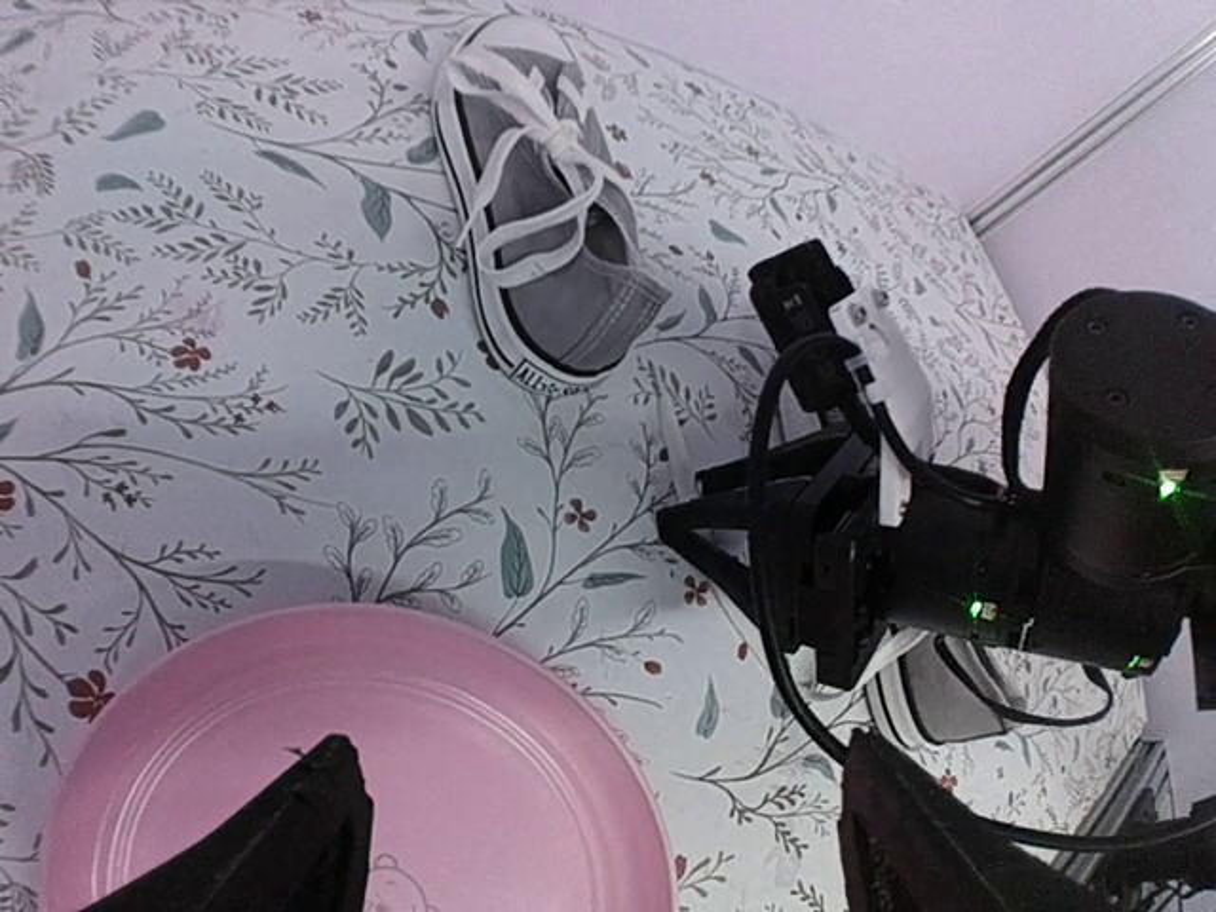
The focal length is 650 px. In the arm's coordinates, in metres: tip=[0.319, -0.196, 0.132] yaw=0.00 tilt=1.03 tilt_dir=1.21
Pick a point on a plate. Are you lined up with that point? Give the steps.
Plate: at (513, 802)
Where the gripper would land if lowered straight down: (415, 761)
Offset right in the image: about 0.035 m
Offset up in the image: about -0.013 m
Image right, in the arm's axes = (cos(yaw), sin(yaw)) = (cos(0.00), sin(0.00)) = (1.000, 0.000)
Image up, in the arm's axes = (-sin(yaw), cos(yaw)) = (0.000, 1.000)
Move = offset right * image right + offset up * image up = 0.035 * (1.000, 0.000) + (-0.013) * (0.000, 1.000) = (0.035, -0.013) m
Goal = tip + move = (0.319, -0.196) + (0.035, -0.013) = (0.354, -0.209) m
Distance to move = sqrt(0.035^2 + (-0.013)^2) = 0.037 m
Lined up (within 0.02 m)? 0.037 >= 0.02, so no
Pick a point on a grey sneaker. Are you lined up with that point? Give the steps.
Grey sneaker: at (563, 289)
Where the gripper would land if lowered straight down: (415, 761)
Offset right in the image: about 0.030 m
Offset up in the image: about 0.175 m
Image right, in the arm's axes = (cos(yaw), sin(yaw)) = (cos(0.00), sin(0.00)) = (1.000, 0.000)
Image up, in the arm's axes = (-sin(yaw), cos(yaw)) = (0.000, 1.000)
Move = offset right * image right + offset up * image up = 0.030 * (1.000, 0.000) + 0.175 * (0.000, 1.000) = (0.030, 0.175) m
Goal = tip + move = (0.319, -0.196) + (0.030, 0.175) = (0.349, -0.021) m
Distance to move = sqrt(0.030^2 + 0.175^2) = 0.178 m
Lined up (within 0.02 m)? 0.178 >= 0.02, so no
